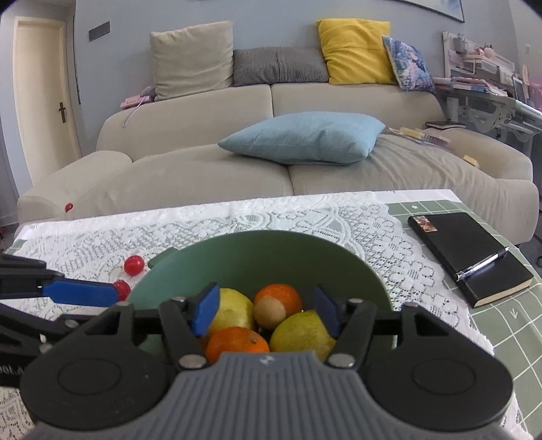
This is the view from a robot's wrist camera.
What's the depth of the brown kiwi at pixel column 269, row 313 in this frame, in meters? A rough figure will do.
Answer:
0.20
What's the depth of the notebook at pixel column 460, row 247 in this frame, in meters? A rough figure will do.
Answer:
0.29
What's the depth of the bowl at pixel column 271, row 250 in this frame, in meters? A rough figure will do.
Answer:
0.25
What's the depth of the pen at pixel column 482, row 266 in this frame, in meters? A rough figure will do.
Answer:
0.25
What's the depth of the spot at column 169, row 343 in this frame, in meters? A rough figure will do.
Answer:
0.06
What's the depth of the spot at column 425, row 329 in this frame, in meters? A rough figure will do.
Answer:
0.07
